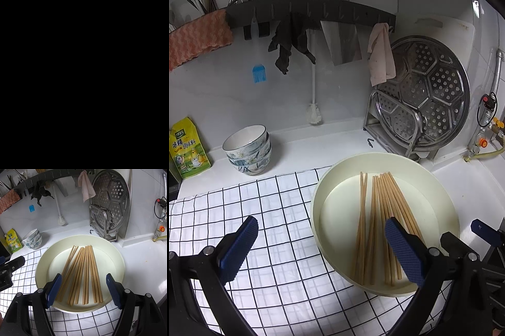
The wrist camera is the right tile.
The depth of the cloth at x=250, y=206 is 30 centimeters.
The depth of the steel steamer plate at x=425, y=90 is 31 centimeters.
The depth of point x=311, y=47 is 32 centimeters.
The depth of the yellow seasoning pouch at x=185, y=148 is 31 centimeters.
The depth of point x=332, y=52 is 33 centimeters.
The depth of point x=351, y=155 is 33 centimeters.
